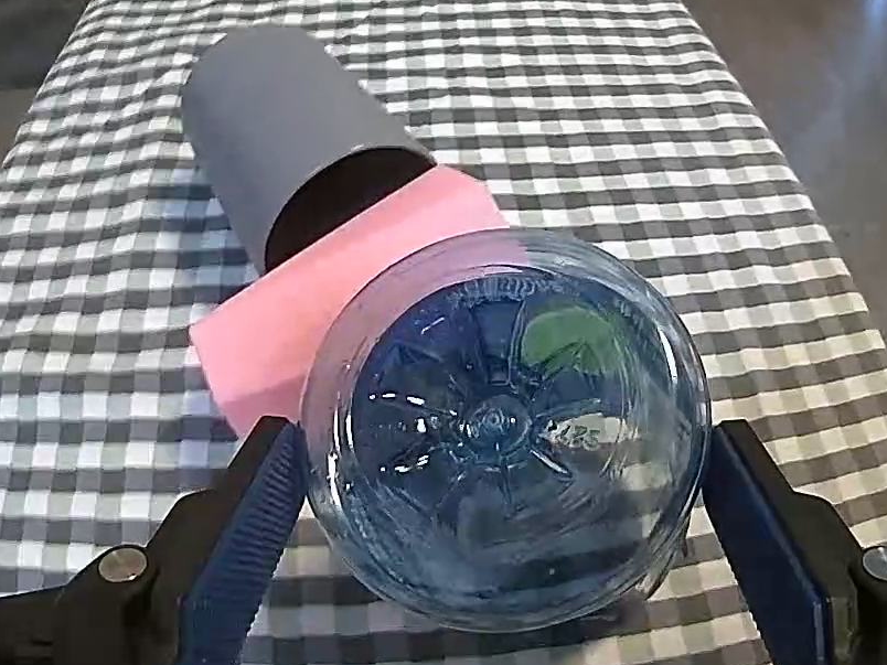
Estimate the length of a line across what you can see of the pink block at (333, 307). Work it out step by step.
Actual span ~ 9.6 cm
Edge pixels: (212, 395), (489, 195)
Span in pixels = sqrt((489 - 212)**2 + (395 - 195)**2) = 342 px
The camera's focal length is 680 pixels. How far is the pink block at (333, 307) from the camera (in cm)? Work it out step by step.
Depth = focal length * actual span / span in pixels = 680 * 9.6 / 342 = 19.1 cm
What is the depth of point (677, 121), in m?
0.326
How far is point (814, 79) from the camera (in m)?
1.257
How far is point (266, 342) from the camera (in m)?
0.179
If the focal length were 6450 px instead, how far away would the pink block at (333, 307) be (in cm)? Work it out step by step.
Depth = focal length * actual span / span in pixels = 6450 * 9.6 / 342 = 181.1 cm
